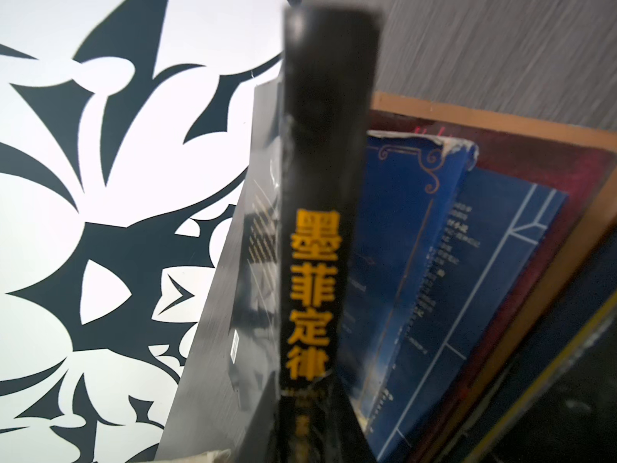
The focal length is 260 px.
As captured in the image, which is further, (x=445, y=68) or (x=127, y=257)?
(x=127, y=257)

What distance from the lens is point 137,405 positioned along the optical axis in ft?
1.816

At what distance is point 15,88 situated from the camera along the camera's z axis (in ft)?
0.828

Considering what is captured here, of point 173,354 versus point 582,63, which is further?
point 173,354

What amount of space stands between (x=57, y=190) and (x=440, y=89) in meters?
0.411

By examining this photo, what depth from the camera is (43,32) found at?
0.795ft

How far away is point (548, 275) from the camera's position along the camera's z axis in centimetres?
9.7

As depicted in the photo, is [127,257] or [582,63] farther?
[127,257]

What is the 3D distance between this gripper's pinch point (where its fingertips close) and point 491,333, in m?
0.074

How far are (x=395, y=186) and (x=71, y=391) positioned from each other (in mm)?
648

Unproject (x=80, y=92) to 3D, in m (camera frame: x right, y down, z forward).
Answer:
(-0.243, -0.138, 0.274)

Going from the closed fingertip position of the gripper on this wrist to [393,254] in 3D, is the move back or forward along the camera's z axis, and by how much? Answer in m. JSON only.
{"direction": "forward", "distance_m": 0.025}

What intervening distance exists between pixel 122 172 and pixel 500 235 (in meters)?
0.391

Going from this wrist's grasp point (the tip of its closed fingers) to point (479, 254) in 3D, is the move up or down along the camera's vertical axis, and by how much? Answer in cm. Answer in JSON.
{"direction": "up", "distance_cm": 4.3}

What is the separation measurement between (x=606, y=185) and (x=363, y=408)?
12.8cm

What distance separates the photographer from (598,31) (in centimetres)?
10.7

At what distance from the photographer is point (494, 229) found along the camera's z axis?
0.325ft

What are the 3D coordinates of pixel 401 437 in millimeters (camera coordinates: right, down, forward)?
(43, 89, 120)

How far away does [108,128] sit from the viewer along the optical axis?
0.299 m

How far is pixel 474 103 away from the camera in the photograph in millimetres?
140

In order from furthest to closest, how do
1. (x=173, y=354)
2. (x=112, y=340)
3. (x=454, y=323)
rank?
(x=173, y=354), (x=112, y=340), (x=454, y=323)

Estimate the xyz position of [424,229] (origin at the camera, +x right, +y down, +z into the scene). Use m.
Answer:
(0.049, -0.001, 0.110)

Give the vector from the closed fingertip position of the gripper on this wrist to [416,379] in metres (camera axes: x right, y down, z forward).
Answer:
(0.049, 0.011, 0.021)

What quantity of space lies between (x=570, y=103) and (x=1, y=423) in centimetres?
79.6

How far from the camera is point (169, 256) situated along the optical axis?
1.344 ft

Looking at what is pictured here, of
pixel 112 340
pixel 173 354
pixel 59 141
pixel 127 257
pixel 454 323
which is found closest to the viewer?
pixel 454 323

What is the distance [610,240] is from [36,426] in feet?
2.580
